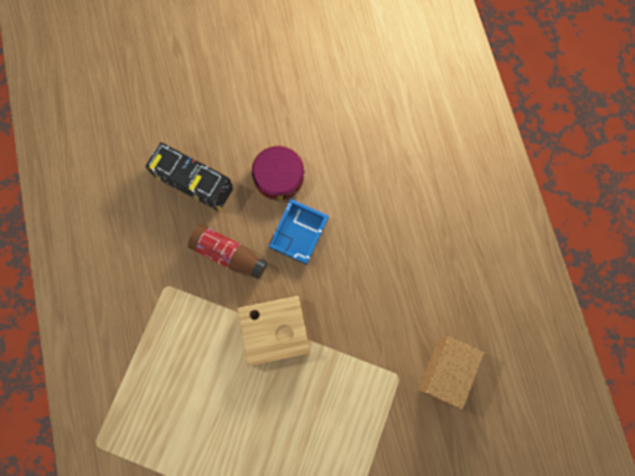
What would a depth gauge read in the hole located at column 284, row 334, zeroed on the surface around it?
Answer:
5 mm.
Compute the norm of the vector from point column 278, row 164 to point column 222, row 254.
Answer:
171 mm.
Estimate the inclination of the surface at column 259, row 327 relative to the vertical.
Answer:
90 deg.
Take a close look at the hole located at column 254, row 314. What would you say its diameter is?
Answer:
16 mm.
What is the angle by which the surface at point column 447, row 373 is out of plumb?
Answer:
90 deg.
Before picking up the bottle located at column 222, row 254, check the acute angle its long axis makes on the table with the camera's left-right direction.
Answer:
27 deg.
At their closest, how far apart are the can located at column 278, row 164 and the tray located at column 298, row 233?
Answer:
7 mm.
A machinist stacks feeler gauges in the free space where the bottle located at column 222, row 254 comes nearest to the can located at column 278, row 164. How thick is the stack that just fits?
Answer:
91 mm.
